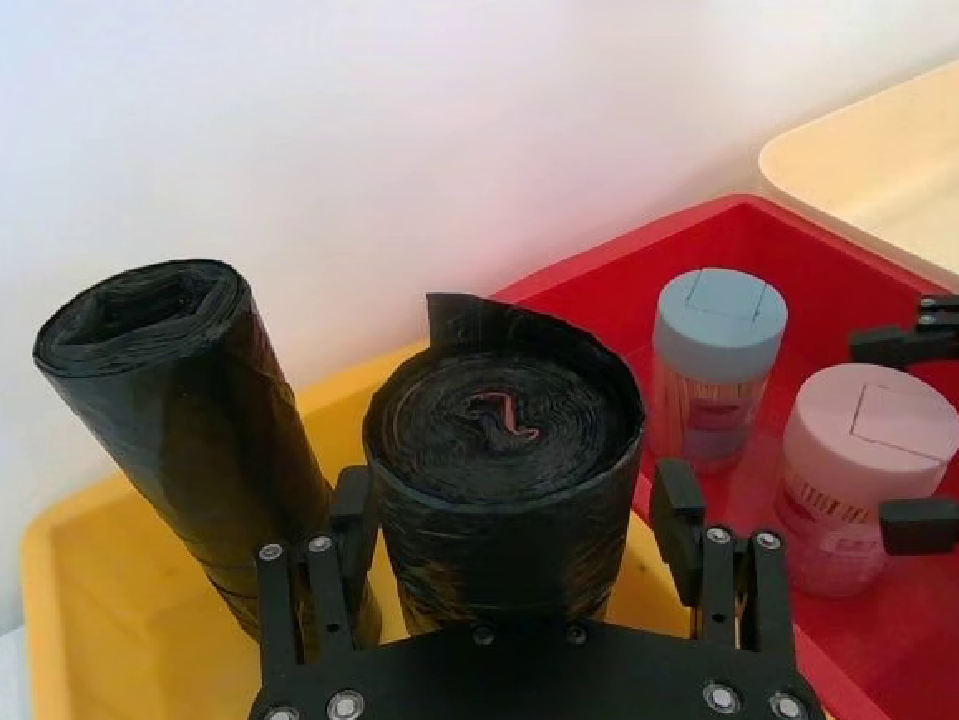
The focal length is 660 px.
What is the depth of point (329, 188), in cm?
25.6
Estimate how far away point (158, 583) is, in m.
0.259
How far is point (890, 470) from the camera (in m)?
0.196
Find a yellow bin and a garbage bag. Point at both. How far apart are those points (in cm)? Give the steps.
Yellow bin: pixel (65, 571), depth ≈ 21.9 cm
Garbage bag: pixel (501, 448), depth ≈ 10.8 cm
Gap in the image plane ≈ 15.5 cm
Depth gap = 21.9 − 10.8 = 11.1 cm
Distance = √(gap in the image plane² + depth gap²) = √(15.5² + 11.1²) = 19.1 cm
